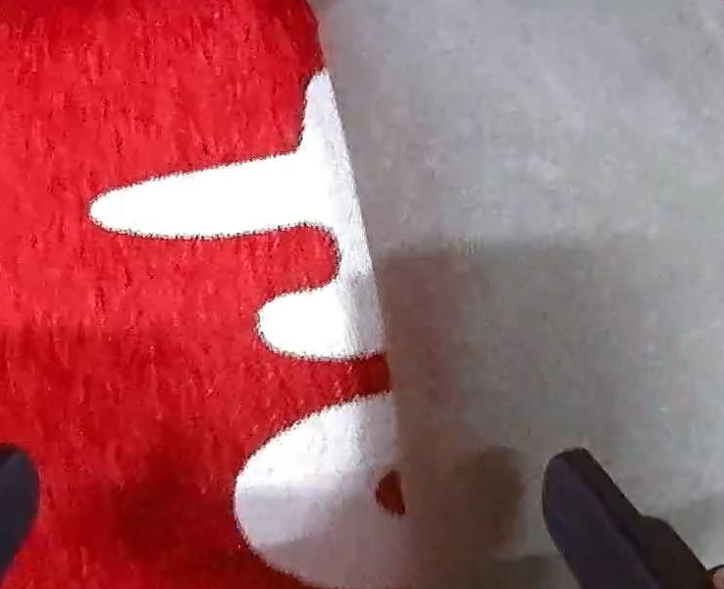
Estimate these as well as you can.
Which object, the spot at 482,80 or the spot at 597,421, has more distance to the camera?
The spot at 482,80, by depth.
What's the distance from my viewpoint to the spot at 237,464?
16.3 cm, roughly.
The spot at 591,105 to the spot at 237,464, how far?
Best guess: 14.7 cm.
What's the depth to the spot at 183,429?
Depth: 16.4 cm.
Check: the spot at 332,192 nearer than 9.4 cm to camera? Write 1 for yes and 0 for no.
0
